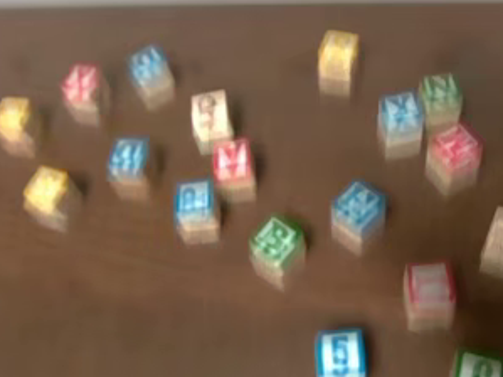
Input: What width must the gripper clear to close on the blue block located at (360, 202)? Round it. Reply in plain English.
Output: Around 3 cm, I'd say.
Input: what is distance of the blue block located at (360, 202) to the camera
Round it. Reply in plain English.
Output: Close to 40 cm.
